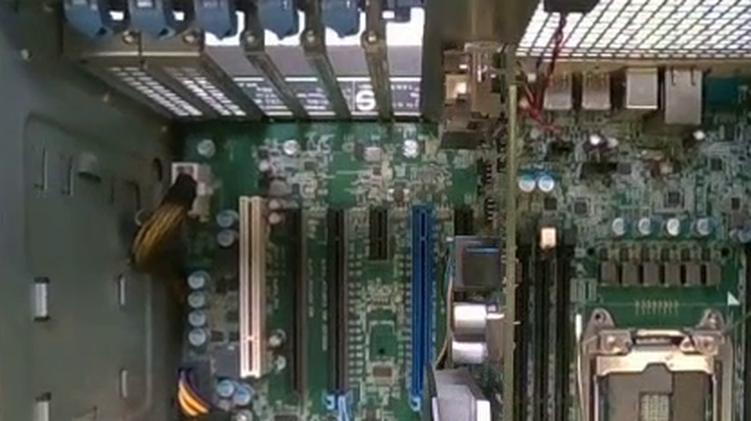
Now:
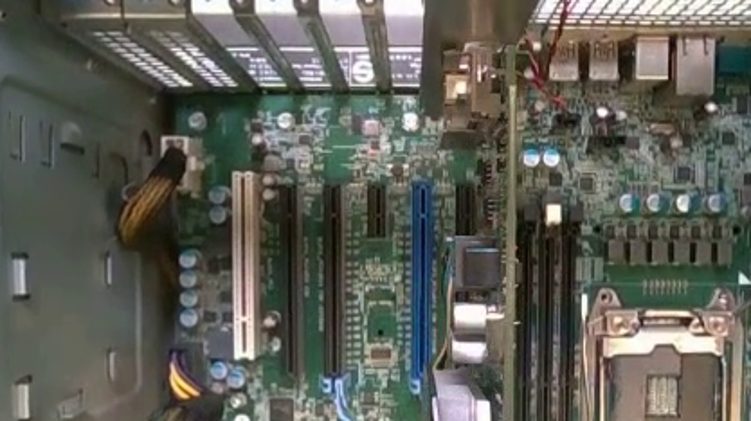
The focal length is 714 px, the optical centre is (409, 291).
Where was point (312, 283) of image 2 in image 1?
[316, 303]
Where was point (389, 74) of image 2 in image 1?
[391, 103]
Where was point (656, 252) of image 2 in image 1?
[648, 274]
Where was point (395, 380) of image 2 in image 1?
[396, 397]
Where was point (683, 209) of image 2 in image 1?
[673, 232]
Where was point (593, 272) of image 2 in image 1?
[587, 293]
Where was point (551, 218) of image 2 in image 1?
[546, 241]
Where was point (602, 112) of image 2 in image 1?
[595, 139]
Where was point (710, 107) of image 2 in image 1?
[698, 134]
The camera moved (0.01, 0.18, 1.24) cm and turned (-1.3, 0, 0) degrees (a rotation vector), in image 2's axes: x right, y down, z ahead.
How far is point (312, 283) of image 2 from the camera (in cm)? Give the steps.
Match in image 1: (316, 303)
Lens distortion: small
With the camera's turn undone = (316, 303) rotated by (1.3, 0, 0) degrees = (316, 287)
Shift in x = 316 - 312 = 4 px, too small to triangulate
Depth by eye ≈ 33.5 cm
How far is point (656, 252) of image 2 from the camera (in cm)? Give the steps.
Match in image 1: (648, 274)
Lens distortion: small
With the camera's turn undone = (648, 274) rotated by (1.3, 0, 0) degrees = (648, 258)
Shift in x = 648 - 656 = -8 px, too small to triangulate
Depth by eye ≈ 32.8 cm
